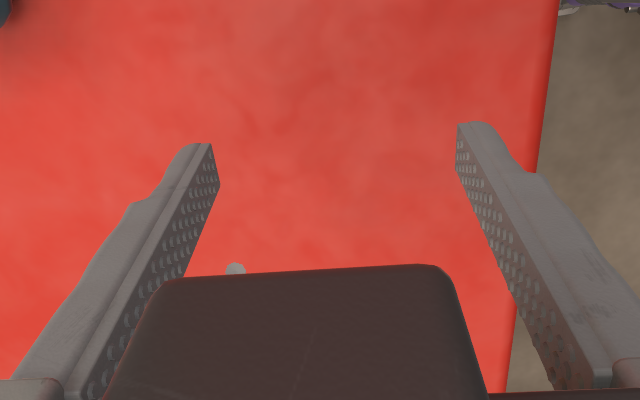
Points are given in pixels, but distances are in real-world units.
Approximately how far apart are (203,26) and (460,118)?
0.430 feet

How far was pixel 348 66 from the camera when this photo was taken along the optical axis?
235 mm

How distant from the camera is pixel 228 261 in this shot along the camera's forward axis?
298 mm

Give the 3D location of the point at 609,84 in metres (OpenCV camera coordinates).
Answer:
(0.578, -0.231, 0.990)

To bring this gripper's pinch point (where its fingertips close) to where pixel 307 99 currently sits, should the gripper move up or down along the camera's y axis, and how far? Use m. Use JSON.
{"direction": "up", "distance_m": 0.034}

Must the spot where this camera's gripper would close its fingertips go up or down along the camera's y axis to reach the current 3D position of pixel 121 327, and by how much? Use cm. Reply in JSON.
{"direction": "down", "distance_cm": 4.0}

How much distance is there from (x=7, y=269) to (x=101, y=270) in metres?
0.247

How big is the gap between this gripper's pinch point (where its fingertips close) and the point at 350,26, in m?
0.087

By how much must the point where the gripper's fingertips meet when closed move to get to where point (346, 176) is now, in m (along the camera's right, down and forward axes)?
(0.010, 0.003, 0.098)

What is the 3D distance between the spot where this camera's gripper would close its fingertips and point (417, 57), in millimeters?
92

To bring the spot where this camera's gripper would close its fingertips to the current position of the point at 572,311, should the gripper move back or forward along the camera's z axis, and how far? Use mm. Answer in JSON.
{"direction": "back", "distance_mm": 82}

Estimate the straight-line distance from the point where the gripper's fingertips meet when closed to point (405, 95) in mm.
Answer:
90

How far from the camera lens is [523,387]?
145.7 centimetres

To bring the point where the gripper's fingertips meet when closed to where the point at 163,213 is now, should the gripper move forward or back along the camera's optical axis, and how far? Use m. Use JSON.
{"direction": "back", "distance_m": 0.039}

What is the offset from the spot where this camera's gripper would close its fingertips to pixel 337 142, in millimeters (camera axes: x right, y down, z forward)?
(4, -15, 88)

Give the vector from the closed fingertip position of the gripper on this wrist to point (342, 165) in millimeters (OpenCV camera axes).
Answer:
(7, -3, 95)

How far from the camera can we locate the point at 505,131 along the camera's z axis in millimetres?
250

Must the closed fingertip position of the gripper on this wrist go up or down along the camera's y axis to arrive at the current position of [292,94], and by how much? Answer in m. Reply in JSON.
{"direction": "up", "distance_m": 0.037}

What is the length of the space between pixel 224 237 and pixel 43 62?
12.8 cm

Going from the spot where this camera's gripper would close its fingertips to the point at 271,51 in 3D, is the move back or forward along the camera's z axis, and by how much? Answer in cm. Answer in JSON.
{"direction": "forward", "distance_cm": 6.5}
